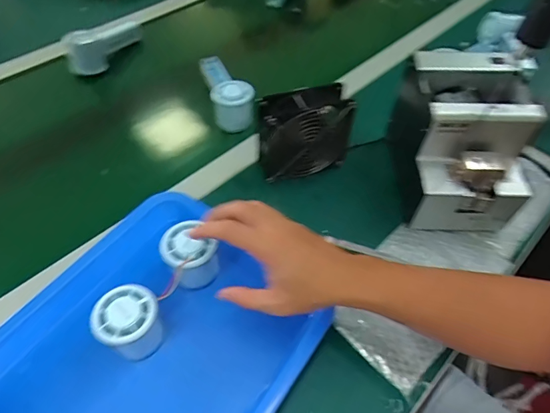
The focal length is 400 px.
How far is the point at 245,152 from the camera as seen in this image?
22.37 inches

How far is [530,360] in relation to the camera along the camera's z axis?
35.7 cm

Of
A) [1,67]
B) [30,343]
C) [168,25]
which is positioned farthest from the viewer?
[168,25]

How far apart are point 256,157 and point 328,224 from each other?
13.8cm

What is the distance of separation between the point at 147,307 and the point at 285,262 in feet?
0.47

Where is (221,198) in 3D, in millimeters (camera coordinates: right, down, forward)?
(-71, -10, 539)

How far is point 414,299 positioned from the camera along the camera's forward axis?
1.192 feet

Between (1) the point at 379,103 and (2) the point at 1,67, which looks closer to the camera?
(1) the point at 379,103

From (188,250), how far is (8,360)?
0.21m

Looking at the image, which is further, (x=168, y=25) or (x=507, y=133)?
(x=168, y=25)

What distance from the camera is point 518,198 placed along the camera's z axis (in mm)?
463

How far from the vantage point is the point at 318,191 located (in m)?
0.56

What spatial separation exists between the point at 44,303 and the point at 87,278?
0.161 feet

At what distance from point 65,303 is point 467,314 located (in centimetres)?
42.1

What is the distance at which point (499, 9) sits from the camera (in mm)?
767

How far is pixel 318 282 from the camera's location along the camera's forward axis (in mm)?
346

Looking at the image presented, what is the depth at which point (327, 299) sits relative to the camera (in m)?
0.35

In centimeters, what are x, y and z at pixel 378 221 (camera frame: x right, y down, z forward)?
(14.9, 2.2, 58.1)

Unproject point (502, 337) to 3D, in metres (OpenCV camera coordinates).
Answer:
(0.205, 0.118, 0.363)

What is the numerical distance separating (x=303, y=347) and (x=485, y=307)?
0.19 m

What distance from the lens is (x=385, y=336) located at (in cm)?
43.2

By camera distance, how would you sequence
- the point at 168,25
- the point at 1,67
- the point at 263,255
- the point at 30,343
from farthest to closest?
the point at 168,25, the point at 1,67, the point at 30,343, the point at 263,255

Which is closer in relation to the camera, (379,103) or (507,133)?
(507,133)
